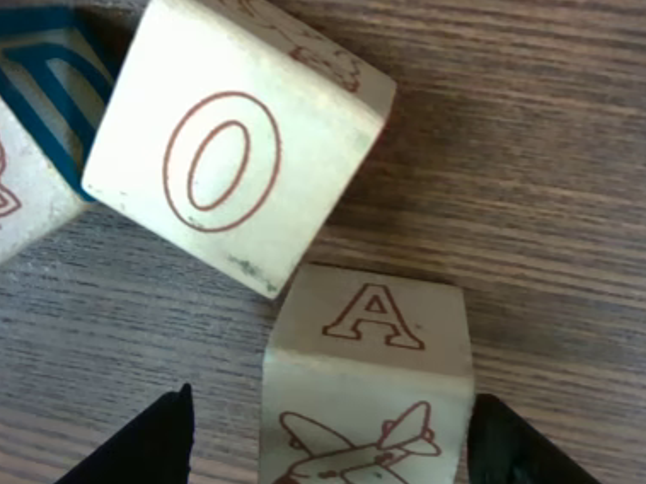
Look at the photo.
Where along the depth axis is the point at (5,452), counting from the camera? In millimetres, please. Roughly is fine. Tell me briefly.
Maybe 145 mm.
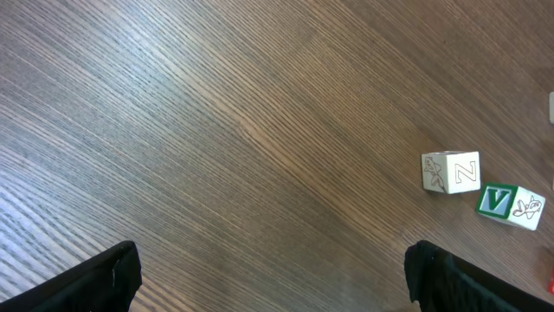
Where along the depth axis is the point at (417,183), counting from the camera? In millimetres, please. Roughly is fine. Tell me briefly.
Maybe 241 mm.
